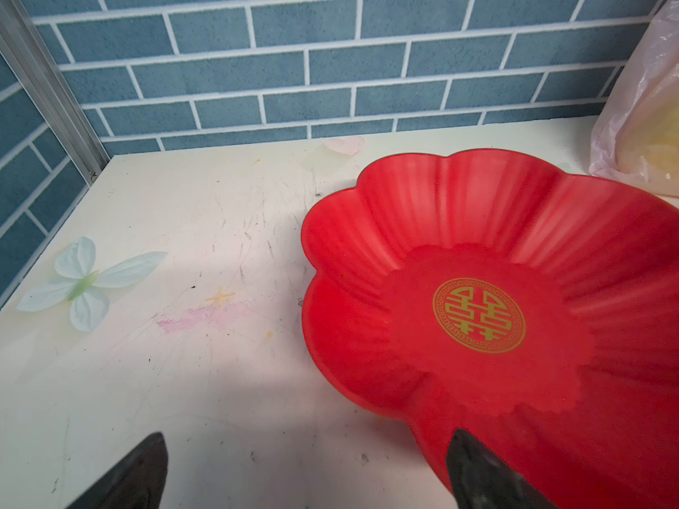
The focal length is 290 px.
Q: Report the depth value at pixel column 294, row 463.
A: 147 mm
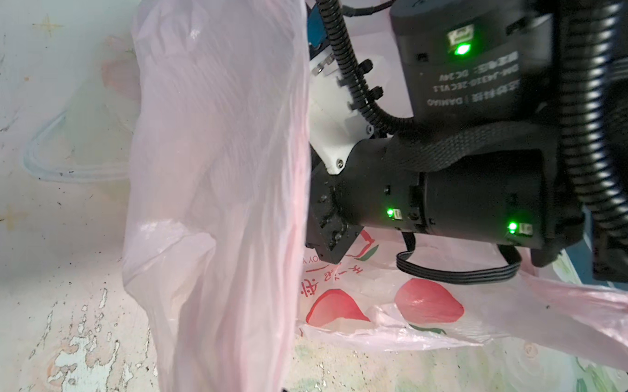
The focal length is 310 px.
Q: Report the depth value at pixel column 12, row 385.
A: 194 mm
